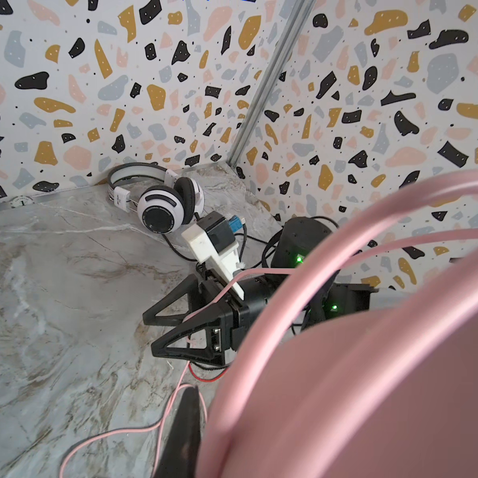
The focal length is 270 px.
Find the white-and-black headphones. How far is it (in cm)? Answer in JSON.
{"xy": [166, 206], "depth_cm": 53.8}
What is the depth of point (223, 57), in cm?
61.0
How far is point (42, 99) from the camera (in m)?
0.45
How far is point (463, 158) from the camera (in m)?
0.54
